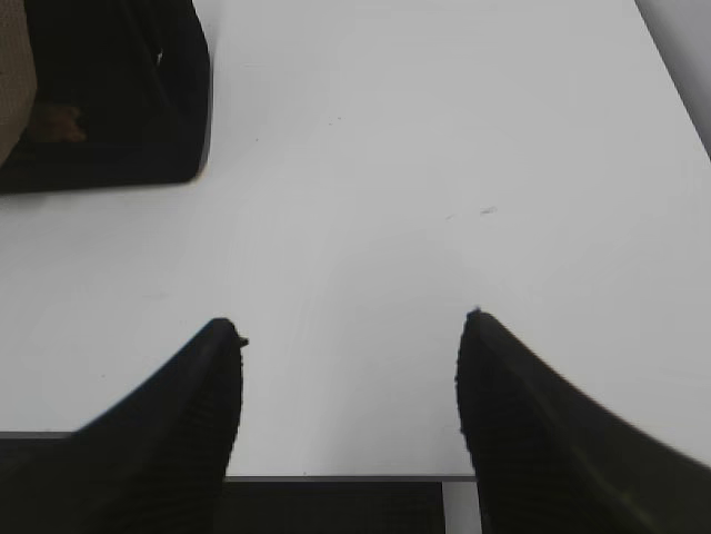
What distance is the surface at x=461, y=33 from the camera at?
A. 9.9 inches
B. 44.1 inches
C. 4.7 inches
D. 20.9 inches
D
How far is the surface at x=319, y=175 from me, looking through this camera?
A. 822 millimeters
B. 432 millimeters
B
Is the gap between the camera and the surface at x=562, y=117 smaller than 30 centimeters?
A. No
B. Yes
A
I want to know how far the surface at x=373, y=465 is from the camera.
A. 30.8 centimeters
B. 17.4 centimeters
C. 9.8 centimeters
A
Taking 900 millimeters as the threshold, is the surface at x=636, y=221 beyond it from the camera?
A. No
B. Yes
A
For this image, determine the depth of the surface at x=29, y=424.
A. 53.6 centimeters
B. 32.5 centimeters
B
